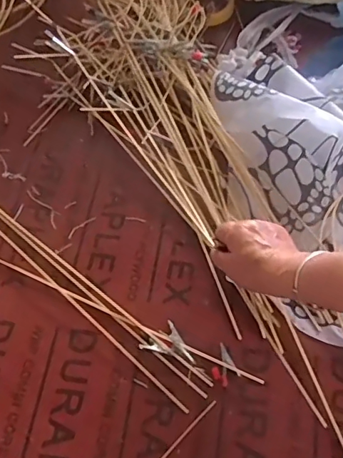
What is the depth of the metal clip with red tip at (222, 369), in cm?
57.8
